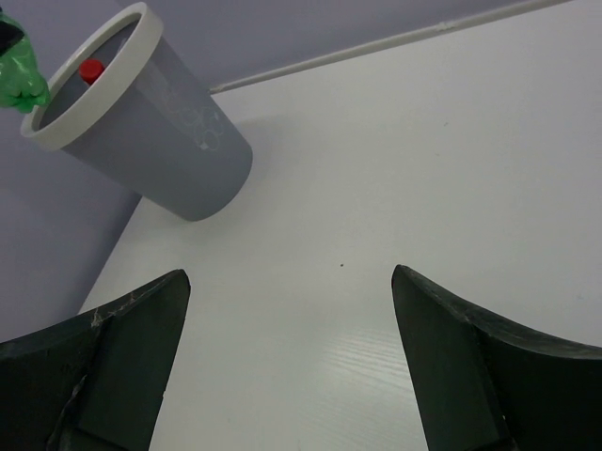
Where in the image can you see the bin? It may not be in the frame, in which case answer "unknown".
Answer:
(165,141)
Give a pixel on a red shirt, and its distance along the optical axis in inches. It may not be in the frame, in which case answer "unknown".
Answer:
unknown
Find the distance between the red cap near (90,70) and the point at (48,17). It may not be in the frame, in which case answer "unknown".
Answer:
14.1 inches
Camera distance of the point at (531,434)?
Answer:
2.5 inches
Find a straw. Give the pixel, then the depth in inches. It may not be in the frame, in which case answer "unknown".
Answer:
unknown
